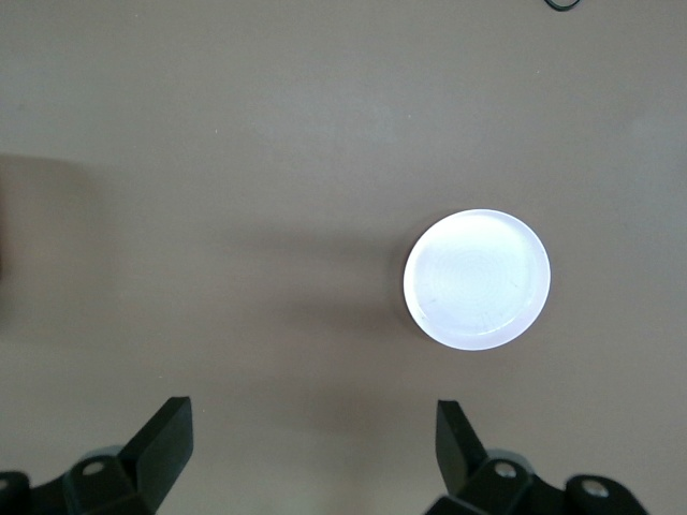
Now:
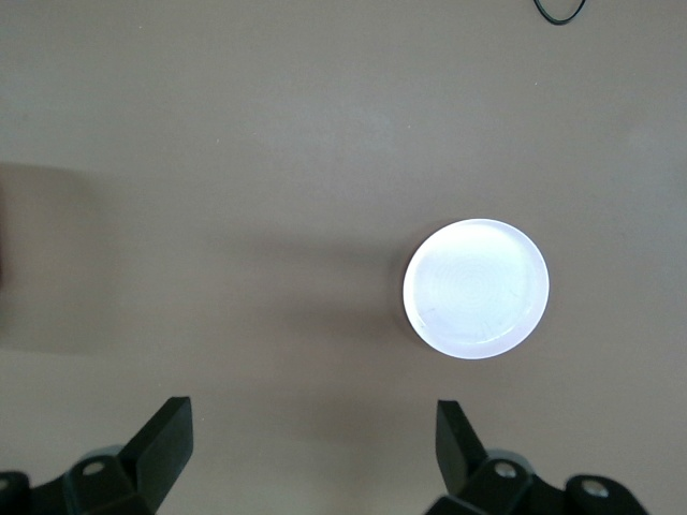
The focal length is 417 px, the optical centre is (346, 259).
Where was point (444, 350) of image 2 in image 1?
[445, 341]
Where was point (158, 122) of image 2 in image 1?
[156, 113]
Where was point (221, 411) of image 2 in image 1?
[222, 403]
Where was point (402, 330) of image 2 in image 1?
[402, 322]
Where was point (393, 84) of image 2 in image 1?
[393, 72]
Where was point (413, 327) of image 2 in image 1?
[414, 319]
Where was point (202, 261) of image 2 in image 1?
[201, 252]
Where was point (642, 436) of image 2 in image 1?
[643, 427]
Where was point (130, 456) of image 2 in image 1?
on the gripper
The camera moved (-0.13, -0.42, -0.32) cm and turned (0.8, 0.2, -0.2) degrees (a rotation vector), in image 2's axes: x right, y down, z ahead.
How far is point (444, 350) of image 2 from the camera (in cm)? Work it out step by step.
In image 1: (445, 341)
Lens distortion: small
Without the rotation = (445, 341) rotated by (-0.8, -0.2, 0.2) degrees = (443, 347)
Parallax in y = 347 − 350 = -3 px, too small to triangulate
Estimated depth ≈ 55.1 cm
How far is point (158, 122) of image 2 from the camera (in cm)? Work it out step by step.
In image 1: (156, 113)
Lens distortion: small
Without the rotation = (156, 113) rotated by (-0.8, -0.2, 0.2) degrees = (156, 119)
Parallax in y = 119 − 122 = -3 px, too small to triangulate
Estimated depth ≈ 52.2 cm
